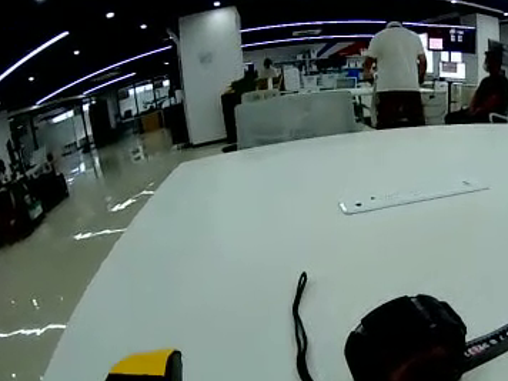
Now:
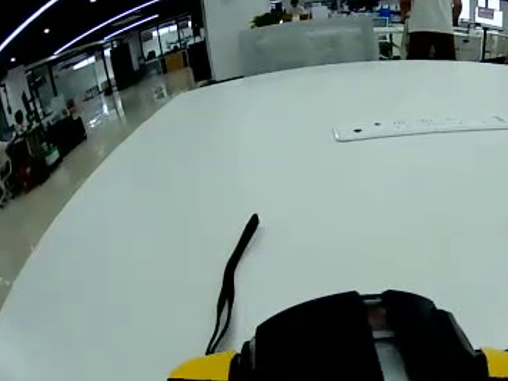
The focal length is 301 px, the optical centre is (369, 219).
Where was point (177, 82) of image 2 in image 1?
[153, 143]
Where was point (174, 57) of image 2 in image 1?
[151, 117]
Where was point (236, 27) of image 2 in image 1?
[212, 90]
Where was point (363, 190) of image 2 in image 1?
[375, 251]
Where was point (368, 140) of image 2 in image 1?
[371, 212]
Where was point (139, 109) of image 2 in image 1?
[116, 169]
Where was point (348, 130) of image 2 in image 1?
[351, 204]
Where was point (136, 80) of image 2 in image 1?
[113, 139]
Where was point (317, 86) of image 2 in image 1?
[312, 161]
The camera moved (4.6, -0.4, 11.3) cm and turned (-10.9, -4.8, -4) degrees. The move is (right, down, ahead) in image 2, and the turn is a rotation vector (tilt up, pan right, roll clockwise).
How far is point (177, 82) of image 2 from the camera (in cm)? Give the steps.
In image 1: (153, 143)
Lens distortion: too large to triangulate
Depth: about 409.6 cm
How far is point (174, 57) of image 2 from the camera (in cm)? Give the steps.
In image 1: (151, 117)
Lens distortion: too large to triangulate
Depth: about 396.4 cm
